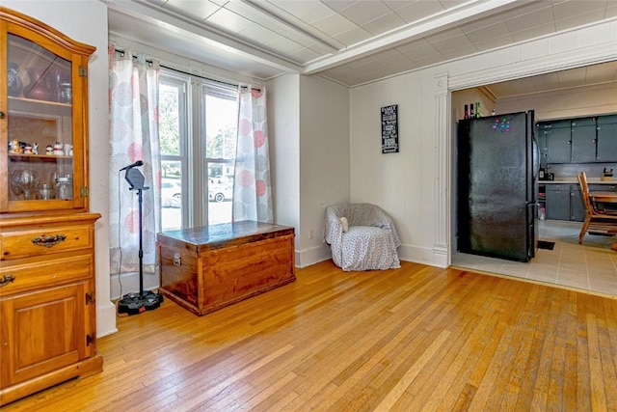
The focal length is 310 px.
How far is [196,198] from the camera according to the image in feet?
11.7

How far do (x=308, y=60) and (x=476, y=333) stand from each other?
10.7 ft

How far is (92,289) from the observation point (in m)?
1.80

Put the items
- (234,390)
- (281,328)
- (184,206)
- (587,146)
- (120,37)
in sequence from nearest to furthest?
(234,390)
(281,328)
(120,37)
(184,206)
(587,146)

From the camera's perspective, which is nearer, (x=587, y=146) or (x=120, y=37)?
(x=120, y=37)

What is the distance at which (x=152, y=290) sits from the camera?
3.12m

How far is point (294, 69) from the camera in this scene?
149 inches

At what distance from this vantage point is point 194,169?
351 cm

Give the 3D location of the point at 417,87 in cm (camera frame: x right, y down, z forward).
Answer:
(140, -152, 401)

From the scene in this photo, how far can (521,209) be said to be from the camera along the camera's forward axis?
394 centimetres

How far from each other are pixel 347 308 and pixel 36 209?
226cm

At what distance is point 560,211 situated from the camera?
716cm

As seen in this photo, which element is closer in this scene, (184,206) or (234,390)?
(234,390)

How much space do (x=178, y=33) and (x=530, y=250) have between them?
15.4 feet

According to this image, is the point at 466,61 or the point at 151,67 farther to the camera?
the point at 466,61

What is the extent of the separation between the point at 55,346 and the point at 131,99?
2.12 meters

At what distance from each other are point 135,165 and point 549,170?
8743 millimetres

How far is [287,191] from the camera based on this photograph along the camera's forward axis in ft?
13.5

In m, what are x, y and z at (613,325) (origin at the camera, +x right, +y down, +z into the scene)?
(2.28, 0.89, 2.34)

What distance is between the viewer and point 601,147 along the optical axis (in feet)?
21.9

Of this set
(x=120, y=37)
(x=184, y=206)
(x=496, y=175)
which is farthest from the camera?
(x=496, y=175)

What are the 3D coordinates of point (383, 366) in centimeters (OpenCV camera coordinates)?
(45, 96, 188)

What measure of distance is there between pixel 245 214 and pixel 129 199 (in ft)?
4.47
